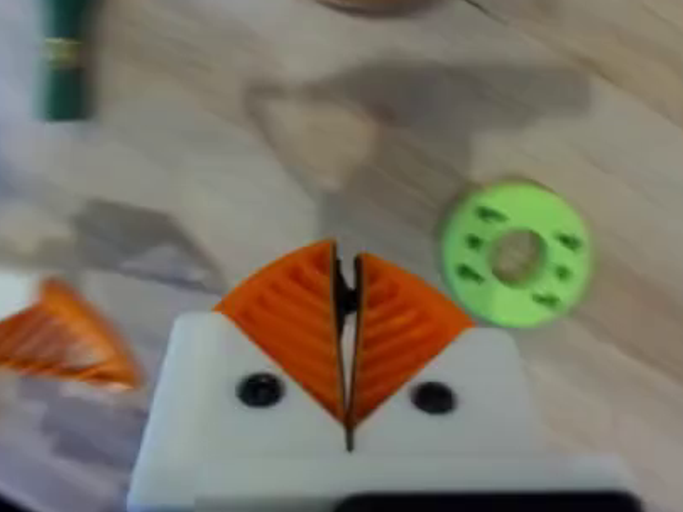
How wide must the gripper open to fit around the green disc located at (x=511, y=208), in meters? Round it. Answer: 0.09 meters
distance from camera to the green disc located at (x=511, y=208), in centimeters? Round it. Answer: 38 centimeters
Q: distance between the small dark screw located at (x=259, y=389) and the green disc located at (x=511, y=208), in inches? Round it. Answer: 11 inches
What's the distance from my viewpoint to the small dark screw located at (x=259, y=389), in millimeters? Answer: 136 millimeters
